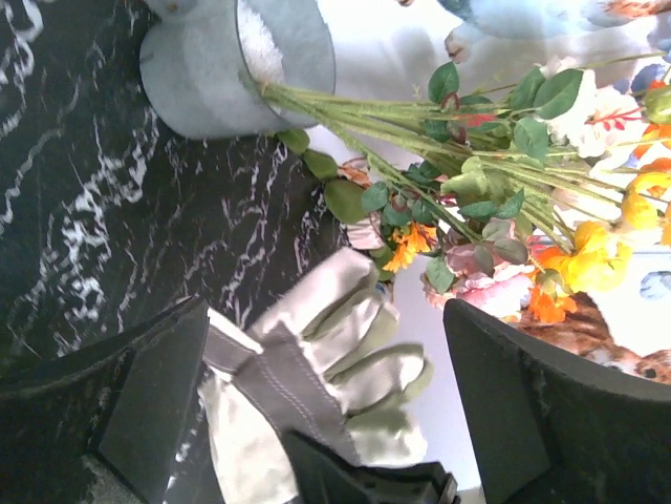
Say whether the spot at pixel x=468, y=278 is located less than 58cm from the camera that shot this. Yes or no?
Yes.
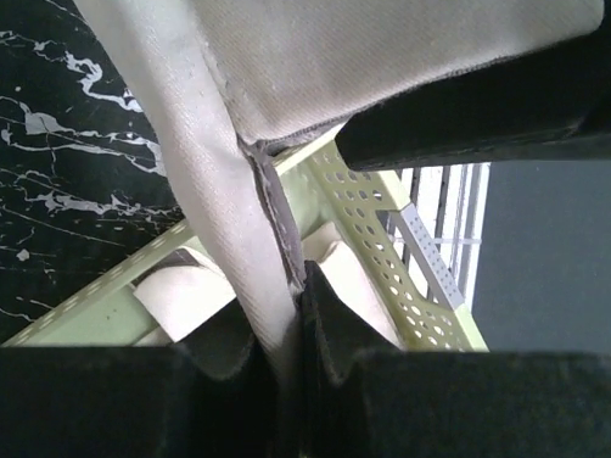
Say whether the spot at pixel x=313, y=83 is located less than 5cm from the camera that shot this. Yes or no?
No.
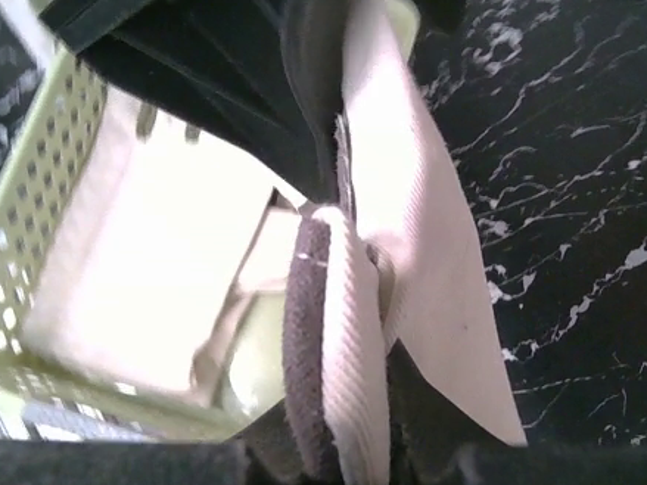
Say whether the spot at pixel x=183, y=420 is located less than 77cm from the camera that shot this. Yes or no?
Yes.
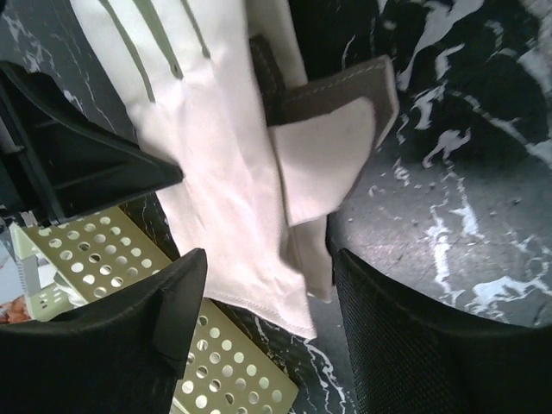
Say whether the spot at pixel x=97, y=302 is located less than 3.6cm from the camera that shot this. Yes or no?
No.
